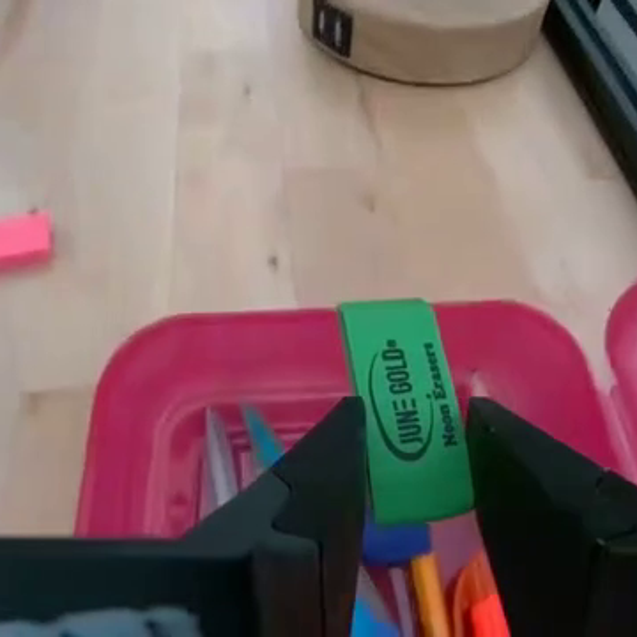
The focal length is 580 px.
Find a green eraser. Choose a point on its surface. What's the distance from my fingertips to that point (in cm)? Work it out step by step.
Where the fingertips would meet: at (413, 421), depth ≈ 10.9 cm
Green eraser: at (400, 434), depth ≈ 10.3 cm
Forward = object depth - fingertip depth = 10.3 - 10.9 = -0.6 cm
Right of the fingertips ≈ -0.3 cm
Down from the fingertips ≈ 0.1 cm
Straight-line distance = √(forward² + right² + down²) = √((-0.6)² + (-0.3)² + 0.1²) = 0.7 cm
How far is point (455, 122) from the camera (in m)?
0.28
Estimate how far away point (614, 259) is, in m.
0.24
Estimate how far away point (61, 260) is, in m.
0.22
